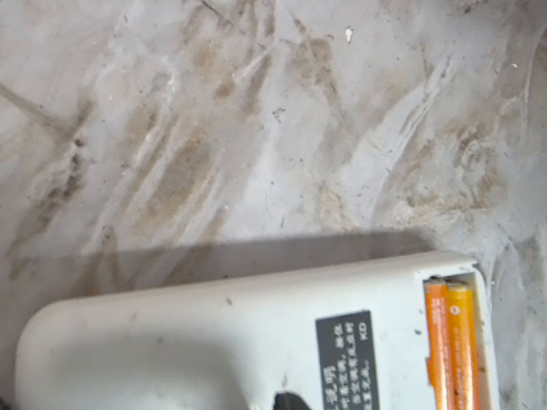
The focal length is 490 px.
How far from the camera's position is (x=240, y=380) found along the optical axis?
109 millimetres

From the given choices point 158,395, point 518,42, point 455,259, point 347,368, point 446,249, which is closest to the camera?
point 158,395

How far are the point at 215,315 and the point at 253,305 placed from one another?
10mm

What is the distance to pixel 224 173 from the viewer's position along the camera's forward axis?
131 mm

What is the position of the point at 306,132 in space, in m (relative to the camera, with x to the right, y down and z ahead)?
(0.008, -0.020, 0.147)

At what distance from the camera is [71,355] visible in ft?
0.29

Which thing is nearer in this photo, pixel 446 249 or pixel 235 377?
pixel 235 377

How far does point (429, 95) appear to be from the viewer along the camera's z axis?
0.18 metres

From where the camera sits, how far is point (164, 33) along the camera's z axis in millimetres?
122

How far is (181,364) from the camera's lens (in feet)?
0.33

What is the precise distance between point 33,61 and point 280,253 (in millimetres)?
81

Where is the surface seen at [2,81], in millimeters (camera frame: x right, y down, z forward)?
(-61, -26, 97)

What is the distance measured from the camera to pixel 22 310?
10.0 centimetres

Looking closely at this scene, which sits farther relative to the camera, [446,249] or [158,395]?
[446,249]

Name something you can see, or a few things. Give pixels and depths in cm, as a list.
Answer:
- batteries (454, 368): 15.1 cm
- remote control (170, 355): 10.0 cm

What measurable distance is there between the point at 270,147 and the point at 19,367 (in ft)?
0.27

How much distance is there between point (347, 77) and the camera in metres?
0.16

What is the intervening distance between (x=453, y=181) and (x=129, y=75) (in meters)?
0.11
